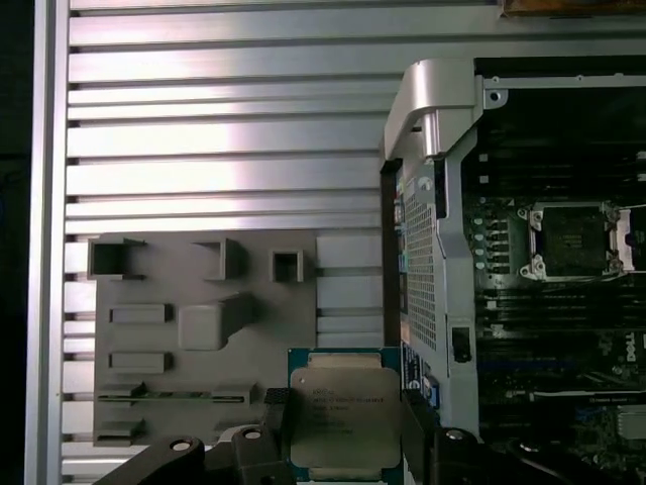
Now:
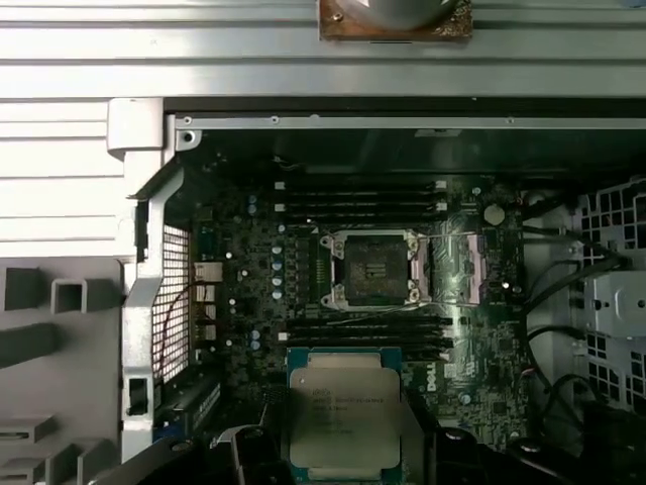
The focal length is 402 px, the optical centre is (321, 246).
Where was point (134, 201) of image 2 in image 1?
[431, 160]
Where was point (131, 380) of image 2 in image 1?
[454, 329]
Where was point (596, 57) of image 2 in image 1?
out of view
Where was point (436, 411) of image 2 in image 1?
[633, 384]
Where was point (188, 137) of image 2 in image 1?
[494, 97]
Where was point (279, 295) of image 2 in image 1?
[482, 265]
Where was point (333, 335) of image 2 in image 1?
[533, 305]
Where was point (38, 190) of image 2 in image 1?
[231, 166]
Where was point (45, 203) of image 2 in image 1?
[238, 179]
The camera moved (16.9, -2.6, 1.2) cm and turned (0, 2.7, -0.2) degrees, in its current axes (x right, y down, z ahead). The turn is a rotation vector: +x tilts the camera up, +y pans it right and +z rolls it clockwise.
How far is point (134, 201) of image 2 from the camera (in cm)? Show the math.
Match in image 1: (431, 160)
Lens distortion: small
With the camera's turn undone = (431, 160) rotated by (0, -2.7, 0.2) degrees = (411, 161)
Shift in x = 411 - 134 = 277 px
Pixels from centre = 411 - 321 = 90 px
Depth = (focal length * move right - pixels from centre * move ahead) / shift = (402 * 16.9 - 90 * 1.2) / 277 = (6793.8 - 108) / 277 = 6685.8 / 277 = 24.1 cm
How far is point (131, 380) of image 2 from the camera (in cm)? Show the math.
Match in image 1: (454, 329)
Lens distortion: small
With the camera's turn undone = (454, 329) rotated by (0, -2.7, 0.2) degrees = (433, 328)
Shift in x = 433 - 131 = 302 px
Pixels from centre = 433 - 321 = 112 px
Depth = (focal length * move right - pixels from centre * move ahead) / shift = (402 * 16.9 - 112 * 1.2) / 302 = (6793.8 - 134.4) / 302 = 6659.4 / 302 = 22.1 cm
